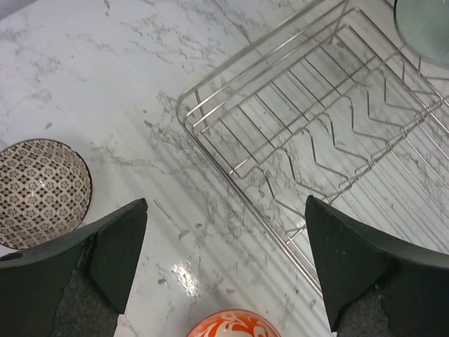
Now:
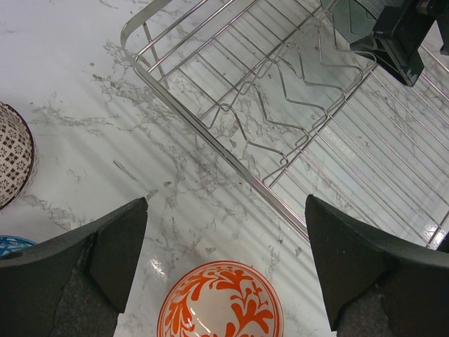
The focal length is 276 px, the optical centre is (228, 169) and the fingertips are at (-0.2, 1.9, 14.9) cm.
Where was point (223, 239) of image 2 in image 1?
[243, 283]
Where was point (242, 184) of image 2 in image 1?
[266, 233]
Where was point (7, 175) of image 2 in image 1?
[66, 205]
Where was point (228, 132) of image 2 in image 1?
[258, 183]
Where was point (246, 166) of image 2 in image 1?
[271, 216]
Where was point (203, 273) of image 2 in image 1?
[221, 315]
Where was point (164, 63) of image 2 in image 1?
[208, 115]
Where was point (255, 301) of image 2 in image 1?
out of view
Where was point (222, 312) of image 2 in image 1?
out of view
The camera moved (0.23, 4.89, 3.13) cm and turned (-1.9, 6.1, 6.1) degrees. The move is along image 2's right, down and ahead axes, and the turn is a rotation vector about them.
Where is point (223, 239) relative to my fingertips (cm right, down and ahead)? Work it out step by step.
Same point in image 1: (243, 283)
Lens distortion: small
With the camera's turn undone = (243, 283) rotated by (1.9, -6.1, -6.1) degrees = (225, 272)
Parallax in y = 272 - 239 = 33 px
Pixels from centre = 272 - 169 = 103 px
Depth = (focal length · move down - pixels from centre · move ahead) / parallax = (276 · 4.89 - 103 · 3.13) / 33 = (1349.64 - 322.39) / 33 = 1027.25 / 33 = 31.1 cm
Right of the camera = (x - centre x) · depth / focal length = (223 - 228) · 31.1 / 276 = -0.6 cm
Down from the camera = (y - centre y) · depth / focal length = (239 - 169) · 31.1 / 276 = 7.9 cm
Offset = (right, down, depth) - fingertips = (-0.6, 7.9, 31.1) - (-0.2, 1.9, 14.9) = (-0.4, 6.0, 16.2) cm
Is that point where the fingertips would close? no
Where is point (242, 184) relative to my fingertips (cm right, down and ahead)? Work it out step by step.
Same point in image 1: (266, 233)
Lens distortion: small
With the camera's turn undone = (266, 233) rotated by (1.9, -6.1, -6.1) degrees = (242, 220)
Parallax in y = 220 - 184 = 36 px
Pixels from centre = 220 - 169 = 51 px
Depth = (focal length · move down - pixels from centre · move ahead) / parallax = (276 · 4.89 - 51 · 3.13) / 36 = (1349.64 - 159.63) / 36 = 1190.01 / 36 = 33.1 cm
Right of the camera = (x - centre x) · depth / focal length = (242 - 228) · 33.1 / 276 = 1.7 cm
Down from the camera = (y - centre y) · depth / focal length = (184 - 169) · 33.1 / 276 = 1.8 cm
Offset = (right, down, depth) - fingertips = (1.7, 1.8, 33.1) - (-0.2, 1.9, 14.9) = (1.9, -0.1, 18.2) cm
Is that point where the fingertips would close? no
